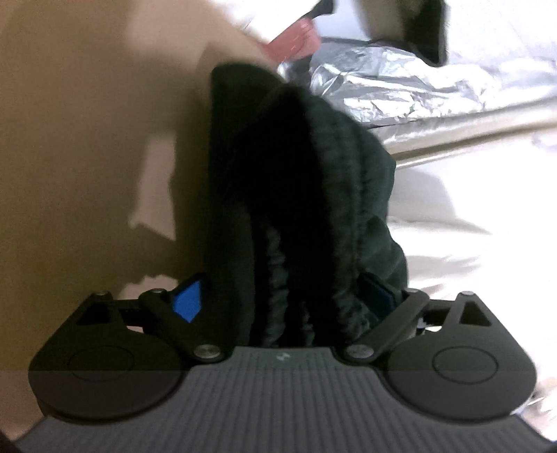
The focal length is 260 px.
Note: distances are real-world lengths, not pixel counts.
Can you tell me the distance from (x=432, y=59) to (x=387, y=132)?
0.42m

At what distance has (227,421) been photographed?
4.3 centimetres

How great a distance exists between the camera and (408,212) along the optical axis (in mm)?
1016

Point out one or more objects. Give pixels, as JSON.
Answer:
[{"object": "tan cardboard panel", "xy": [87, 139]}]

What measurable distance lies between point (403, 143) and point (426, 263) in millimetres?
504

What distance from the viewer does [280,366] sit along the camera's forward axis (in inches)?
2.37

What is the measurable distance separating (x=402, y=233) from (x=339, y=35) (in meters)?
0.70

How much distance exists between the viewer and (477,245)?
793 mm

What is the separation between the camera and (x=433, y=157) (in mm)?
1032

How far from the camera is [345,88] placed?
73.2 cm

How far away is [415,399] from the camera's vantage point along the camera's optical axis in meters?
0.04

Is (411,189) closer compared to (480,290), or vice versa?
(480,290)

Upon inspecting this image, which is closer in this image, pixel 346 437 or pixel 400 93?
pixel 346 437

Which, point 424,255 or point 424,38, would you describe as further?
point 424,255

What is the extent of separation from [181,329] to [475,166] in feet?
4.87

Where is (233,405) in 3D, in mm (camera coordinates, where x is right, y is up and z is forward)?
(-11, -39, 47)

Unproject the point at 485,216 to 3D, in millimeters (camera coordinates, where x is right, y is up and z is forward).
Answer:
(1034, 61, 1018)

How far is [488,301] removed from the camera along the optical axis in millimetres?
691
